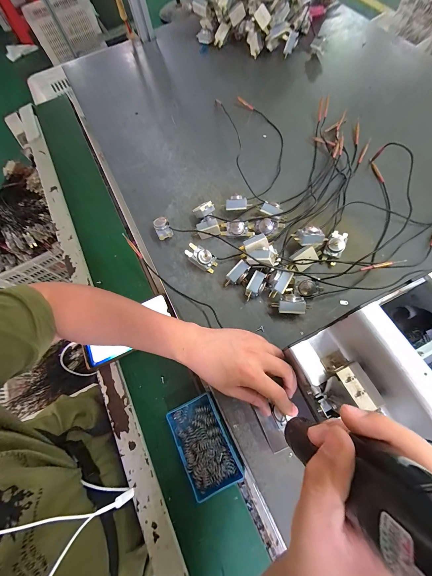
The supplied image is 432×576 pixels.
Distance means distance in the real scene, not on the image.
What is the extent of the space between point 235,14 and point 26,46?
1628 mm

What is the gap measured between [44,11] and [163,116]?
1454 mm

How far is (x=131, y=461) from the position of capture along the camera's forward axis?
34.3 cm

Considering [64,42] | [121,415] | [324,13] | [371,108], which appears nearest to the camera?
[121,415]

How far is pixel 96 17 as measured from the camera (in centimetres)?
154.5

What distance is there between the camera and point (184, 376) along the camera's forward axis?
0.39 metres

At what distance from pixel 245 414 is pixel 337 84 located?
79.5 cm

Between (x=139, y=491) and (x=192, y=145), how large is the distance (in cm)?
65.3

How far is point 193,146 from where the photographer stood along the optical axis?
0.54 m

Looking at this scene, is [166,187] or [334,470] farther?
[166,187]

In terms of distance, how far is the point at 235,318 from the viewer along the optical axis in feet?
1.25

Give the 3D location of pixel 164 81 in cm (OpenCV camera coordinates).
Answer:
(-17.0, -67.6, 76.3)

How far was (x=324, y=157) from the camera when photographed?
1.540 ft

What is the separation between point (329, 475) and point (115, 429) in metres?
0.34

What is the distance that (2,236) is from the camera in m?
0.87

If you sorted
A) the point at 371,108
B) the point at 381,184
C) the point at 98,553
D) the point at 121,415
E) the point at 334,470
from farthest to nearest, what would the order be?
1. the point at 371,108
2. the point at 381,184
3. the point at 121,415
4. the point at 98,553
5. the point at 334,470

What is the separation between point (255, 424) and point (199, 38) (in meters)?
0.98

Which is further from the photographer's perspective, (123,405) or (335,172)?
(335,172)

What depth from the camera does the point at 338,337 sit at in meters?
0.27

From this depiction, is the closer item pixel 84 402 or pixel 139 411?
pixel 139 411

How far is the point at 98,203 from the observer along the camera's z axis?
0.52 metres

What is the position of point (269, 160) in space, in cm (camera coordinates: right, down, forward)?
(11.3, -27.0, 49.5)

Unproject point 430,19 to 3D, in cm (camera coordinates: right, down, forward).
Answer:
(123.0, -154.2, 133.8)
